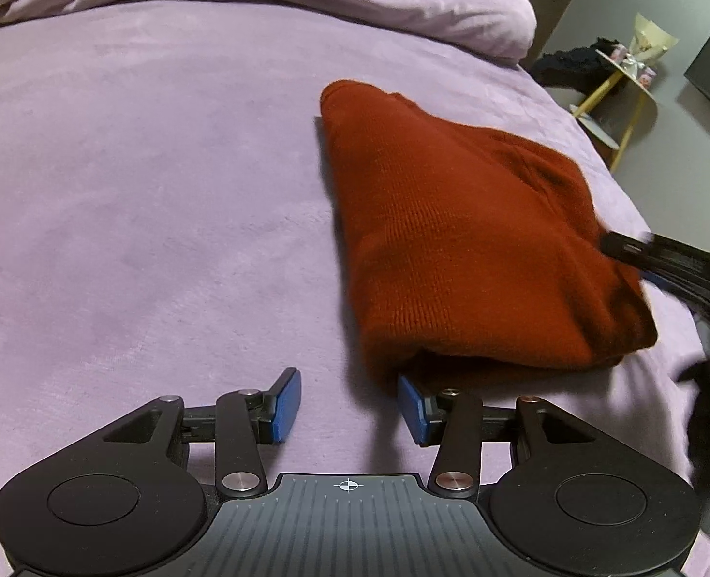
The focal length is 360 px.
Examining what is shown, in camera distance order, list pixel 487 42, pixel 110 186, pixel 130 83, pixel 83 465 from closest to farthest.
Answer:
pixel 83 465
pixel 110 186
pixel 130 83
pixel 487 42

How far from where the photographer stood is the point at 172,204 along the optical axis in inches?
7.84

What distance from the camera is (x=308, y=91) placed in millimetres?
322

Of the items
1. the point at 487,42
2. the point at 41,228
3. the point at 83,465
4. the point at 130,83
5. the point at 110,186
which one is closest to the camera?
the point at 83,465

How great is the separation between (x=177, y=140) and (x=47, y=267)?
0.445 feet

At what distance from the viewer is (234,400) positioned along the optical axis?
0.095 meters

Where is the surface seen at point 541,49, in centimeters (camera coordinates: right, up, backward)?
(158.4, 200.7, -225.5)

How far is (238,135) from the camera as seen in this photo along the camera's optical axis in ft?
0.831

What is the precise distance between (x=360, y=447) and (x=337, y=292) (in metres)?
0.083

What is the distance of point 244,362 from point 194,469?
5.6 centimetres

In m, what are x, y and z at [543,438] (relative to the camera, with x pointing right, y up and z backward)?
(0.044, -0.035, -0.071)

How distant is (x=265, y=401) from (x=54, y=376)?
4.57 inches

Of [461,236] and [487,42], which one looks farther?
[487,42]

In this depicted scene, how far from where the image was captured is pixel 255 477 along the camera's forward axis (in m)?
0.063

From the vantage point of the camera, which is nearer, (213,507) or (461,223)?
(213,507)

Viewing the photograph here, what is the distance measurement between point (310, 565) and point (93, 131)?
31.8 centimetres

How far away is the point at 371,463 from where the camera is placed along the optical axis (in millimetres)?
150

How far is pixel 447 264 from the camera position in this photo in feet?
0.520

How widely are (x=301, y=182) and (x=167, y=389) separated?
6.31 inches

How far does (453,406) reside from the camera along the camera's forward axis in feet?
0.316

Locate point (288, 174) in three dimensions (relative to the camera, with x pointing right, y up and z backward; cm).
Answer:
(-4.6, 8.0, -24.1)

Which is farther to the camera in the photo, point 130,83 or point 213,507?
point 130,83

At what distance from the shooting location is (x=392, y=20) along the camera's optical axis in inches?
22.24
